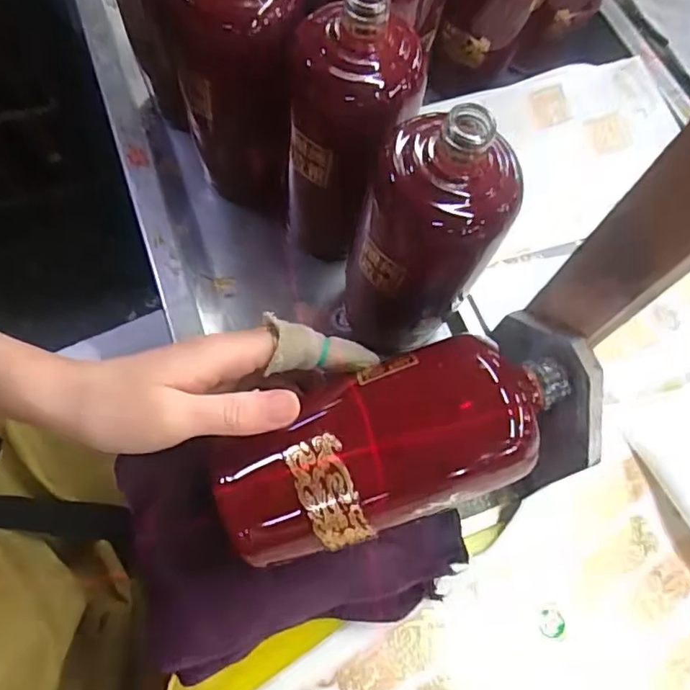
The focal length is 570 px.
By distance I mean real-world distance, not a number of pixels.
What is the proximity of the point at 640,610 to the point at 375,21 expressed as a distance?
15.15 inches

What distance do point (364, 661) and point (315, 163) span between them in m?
0.301

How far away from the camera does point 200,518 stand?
342mm

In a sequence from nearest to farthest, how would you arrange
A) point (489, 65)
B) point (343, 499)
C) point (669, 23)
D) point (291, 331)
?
1. point (343, 499)
2. point (291, 331)
3. point (489, 65)
4. point (669, 23)

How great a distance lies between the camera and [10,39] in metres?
0.926

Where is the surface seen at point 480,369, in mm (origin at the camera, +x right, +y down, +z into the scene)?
(69, 13, 293)

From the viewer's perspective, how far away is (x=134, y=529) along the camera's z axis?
13.29 inches

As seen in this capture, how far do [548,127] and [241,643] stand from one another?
48.4 cm

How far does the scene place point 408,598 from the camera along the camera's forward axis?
1.102 ft

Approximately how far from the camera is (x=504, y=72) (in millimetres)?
554

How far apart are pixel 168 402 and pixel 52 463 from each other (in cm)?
27.3

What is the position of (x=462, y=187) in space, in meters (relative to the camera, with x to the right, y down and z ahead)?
(0.058, -0.077, 0.288)

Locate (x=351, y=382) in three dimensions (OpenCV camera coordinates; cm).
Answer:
(0.3, 2.1, 30.2)

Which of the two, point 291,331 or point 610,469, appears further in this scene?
point 610,469

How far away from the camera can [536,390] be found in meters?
0.307

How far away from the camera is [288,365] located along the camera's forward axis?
306mm

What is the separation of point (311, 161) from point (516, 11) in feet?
0.883

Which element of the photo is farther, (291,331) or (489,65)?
(489,65)

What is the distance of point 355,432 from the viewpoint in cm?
28.1

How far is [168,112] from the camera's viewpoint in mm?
489

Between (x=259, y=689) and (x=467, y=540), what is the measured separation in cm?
15.5

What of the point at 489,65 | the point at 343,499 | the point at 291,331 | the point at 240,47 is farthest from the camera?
the point at 489,65

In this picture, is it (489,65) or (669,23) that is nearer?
(489,65)
